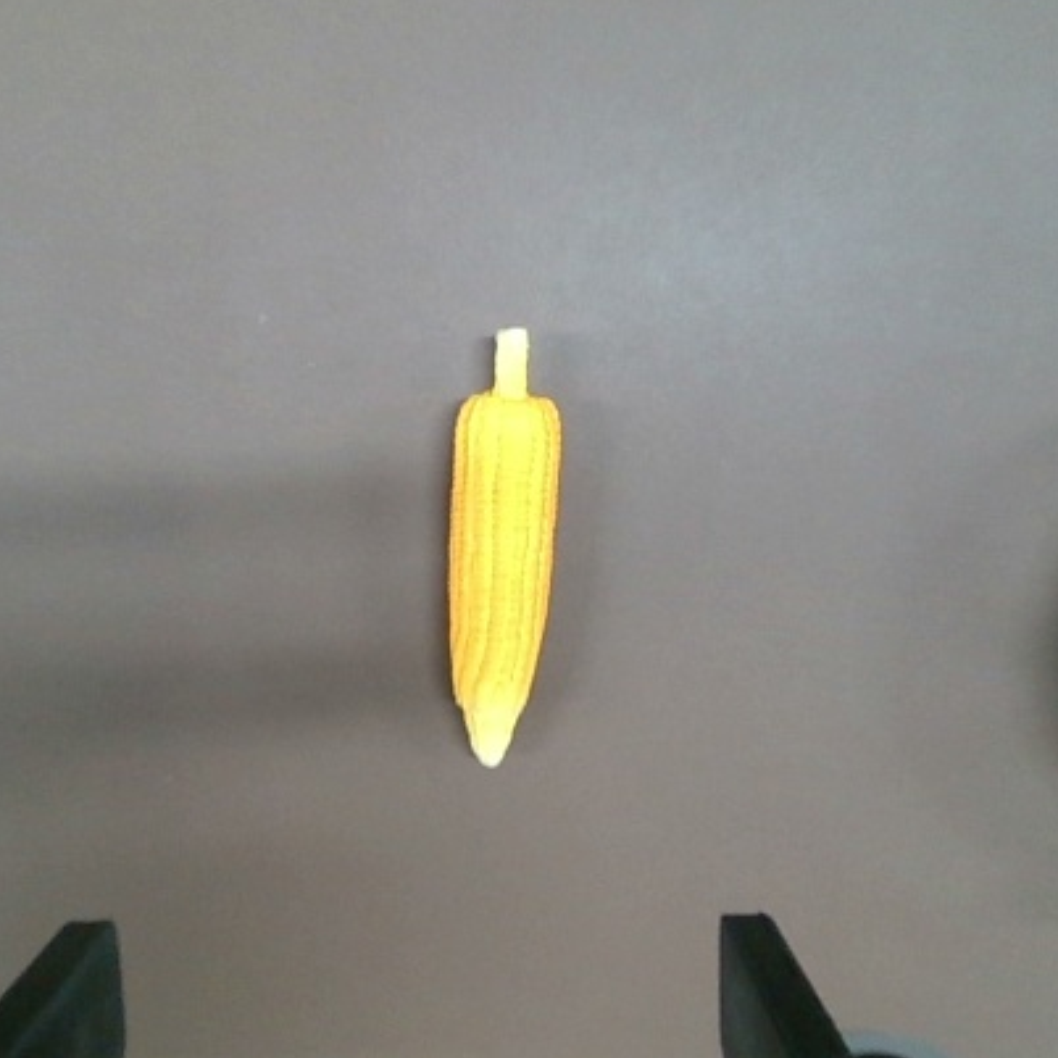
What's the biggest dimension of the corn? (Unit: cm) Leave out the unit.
20.7
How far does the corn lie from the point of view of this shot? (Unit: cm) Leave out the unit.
44.4
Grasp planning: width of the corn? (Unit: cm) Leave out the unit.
4.7
